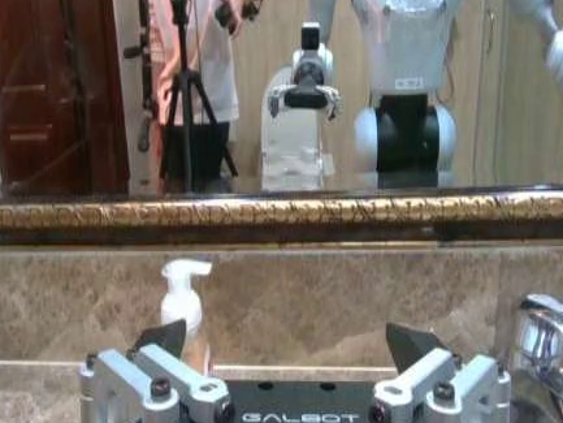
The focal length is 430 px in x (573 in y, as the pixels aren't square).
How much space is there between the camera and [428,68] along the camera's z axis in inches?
40.66

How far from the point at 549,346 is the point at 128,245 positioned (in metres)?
0.484

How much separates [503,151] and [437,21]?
1746 millimetres

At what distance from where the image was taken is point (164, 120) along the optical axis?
4.870 feet

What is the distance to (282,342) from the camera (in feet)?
1.840

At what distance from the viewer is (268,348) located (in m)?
0.563

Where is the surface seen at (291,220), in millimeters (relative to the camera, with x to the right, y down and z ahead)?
(11, 9, 548)

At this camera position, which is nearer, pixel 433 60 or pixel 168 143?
pixel 433 60

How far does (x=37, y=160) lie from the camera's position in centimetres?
162.3

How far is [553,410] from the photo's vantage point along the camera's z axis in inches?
16.37

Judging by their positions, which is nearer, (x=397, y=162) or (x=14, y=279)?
(x=14, y=279)

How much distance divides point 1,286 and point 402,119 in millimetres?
887

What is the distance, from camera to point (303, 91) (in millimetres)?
834

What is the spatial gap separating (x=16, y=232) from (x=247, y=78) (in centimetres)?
205.5

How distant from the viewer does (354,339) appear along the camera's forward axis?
0.562 metres

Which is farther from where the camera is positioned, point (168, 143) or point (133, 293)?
point (168, 143)

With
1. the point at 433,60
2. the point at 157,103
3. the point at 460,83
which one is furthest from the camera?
the point at 460,83

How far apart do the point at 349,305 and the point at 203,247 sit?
0.651ft

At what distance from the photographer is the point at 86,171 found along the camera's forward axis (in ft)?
5.425

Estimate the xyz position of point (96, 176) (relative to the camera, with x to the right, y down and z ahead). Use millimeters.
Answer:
(-748, -104, 1658)

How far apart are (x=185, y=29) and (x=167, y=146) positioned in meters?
0.324

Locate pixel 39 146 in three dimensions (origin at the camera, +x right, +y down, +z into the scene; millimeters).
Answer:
(-960, -191, 1613)

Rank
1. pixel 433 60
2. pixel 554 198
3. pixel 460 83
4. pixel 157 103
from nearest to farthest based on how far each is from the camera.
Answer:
pixel 554 198 < pixel 433 60 < pixel 157 103 < pixel 460 83
